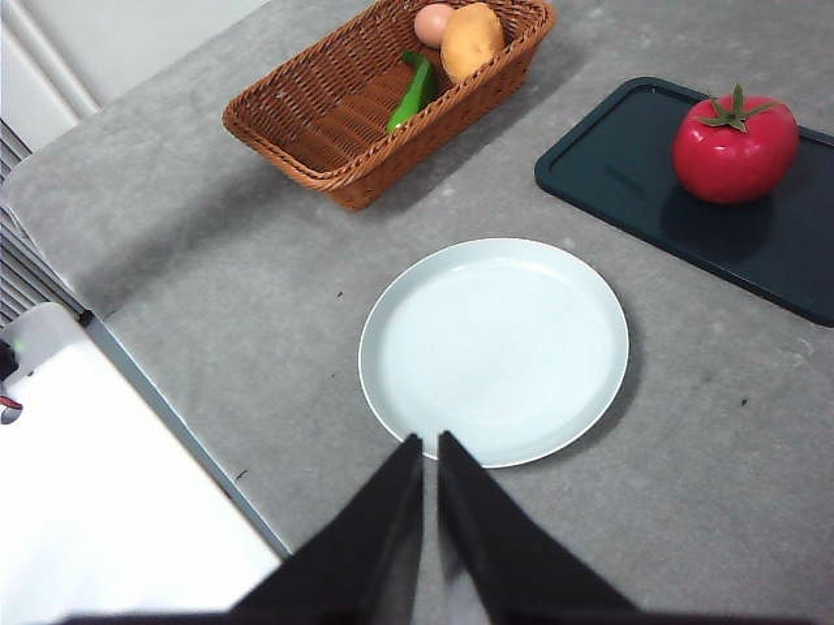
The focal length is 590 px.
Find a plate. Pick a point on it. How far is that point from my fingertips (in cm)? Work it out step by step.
Where the fingertips would meet: at (432, 452), depth ≈ 12.3 cm
Plate: at (392, 392), depth ≈ 40.9 cm
Ahead = object depth − fingertip depth = 40.9 − 12.3 = 28.6 cm
Right of the fingertips ≈ -2.5 cm
Down from the fingertips ≈ 2.7 cm
Straight-line distance = √(ahead² + right² + down²) = √(28.6² + (-2.5)² + 2.7²) = 28.8 cm
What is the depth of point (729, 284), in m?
0.409
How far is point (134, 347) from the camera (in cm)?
49.2
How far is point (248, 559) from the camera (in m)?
0.369
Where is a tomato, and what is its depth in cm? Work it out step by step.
Position in the image: (733, 145)
Edge pixels: (680, 125), (788, 170)
Apparent span = √((788 − 680)² + (170 − 125)²) = 117 px
Physical span ≈ 7.8 cm
Distance from the camera = focal length × physical span ÷ apparent span = 590 × 7.8 ÷ 117 = 39.3 cm
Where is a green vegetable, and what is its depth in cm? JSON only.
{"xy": [415, 90], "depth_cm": 54.5}
